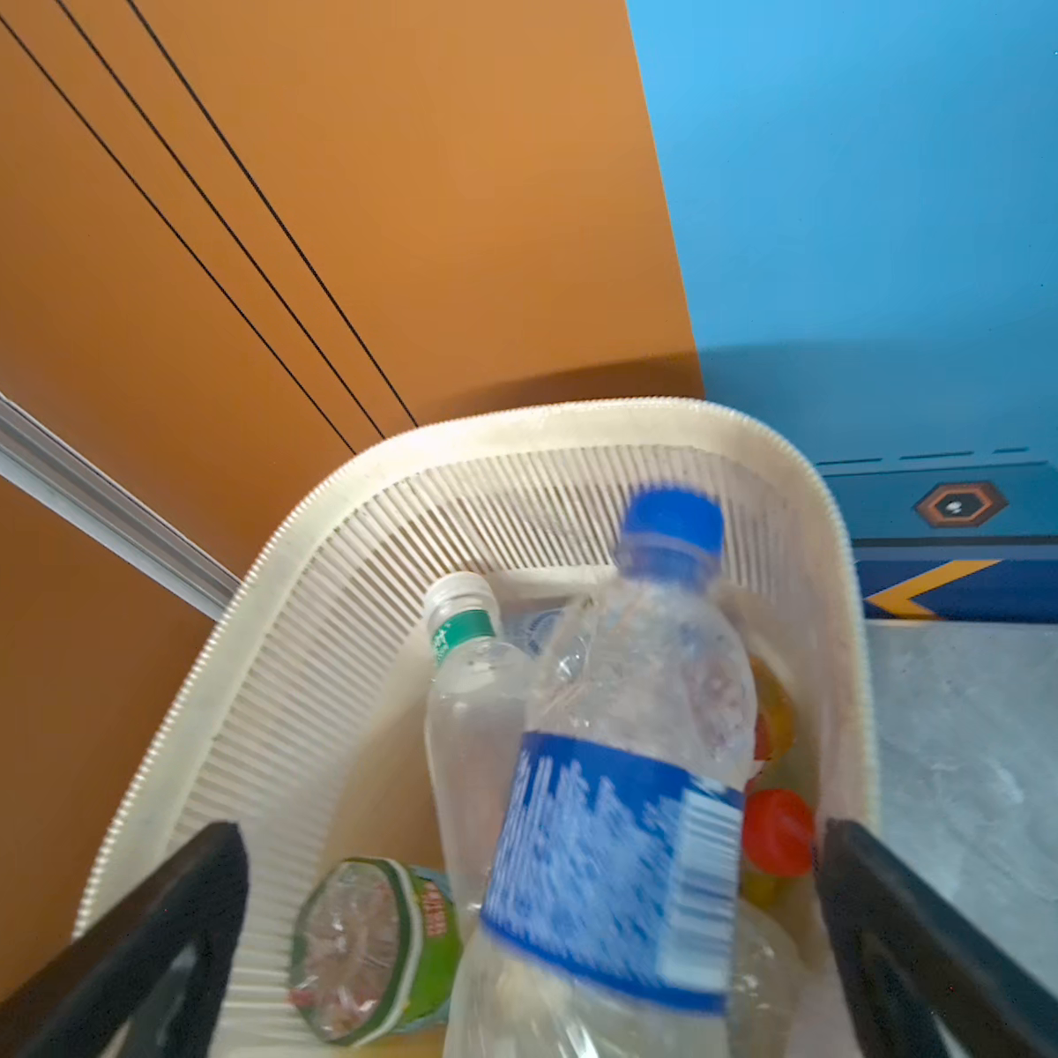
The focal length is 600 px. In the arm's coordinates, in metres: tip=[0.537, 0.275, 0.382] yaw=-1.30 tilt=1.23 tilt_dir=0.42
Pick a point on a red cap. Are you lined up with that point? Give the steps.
Red cap: at (777, 830)
Going straight down, the gripper lands at: (655, 942)
Gap right in the image ≈ 0.035 m
Gap up in the image ≈ 0.043 m
Image right, in the arm's axes = (cos(yaw), sin(yaw)) = (cos(-1.30), sin(-1.30)) = (0.267, -0.964)
Image up, in the arm's axes = (-sin(yaw), cos(yaw)) = (0.964, 0.267)
Move = gap right × image right + gap up × image up = 0.035 × (0.267, -0.964) + 0.043 × (0.964, 0.267) = (0.051, -0.022) m
Target = tip + move = (0.537, 0.275) + (0.051, -0.022) = (0.588, 0.253) m
Distance to move = √(0.051² + (-0.022)²) = 0.056 m
Lined up (within 0.02 m)? 0.056 ≥ 0.02, so no
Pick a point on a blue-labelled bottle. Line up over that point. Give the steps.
Blue-labelled bottle: at (611, 852)
Going straight down, the gripper lands at: (655, 942)
Gap right in the image ≈ -0.008 m
Gap up in the image ≈ 0.019 m
Image right, in the arm's axes = (cos(yaw), sin(yaw)) = (cos(-1.30), sin(-1.30)) = (0.267, -0.964)
Image up, in the arm's axes = (-sin(yaw), cos(yaw)) = (0.964, 0.267)
Move = gap right × image right + gap up × image up = -0.008 × (0.267, -0.964) + 0.019 × (0.964, 0.267) = (0.016, 0.013) m
Target = tip + move = (0.537, 0.275) + (0.016, 0.013) = (0.553, 0.288) m
Distance to move = √(0.016² + 0.013²) = 0.021 m
Lined up before moving (within 0.02 m)? 0.021 ≥ 0.02, so no
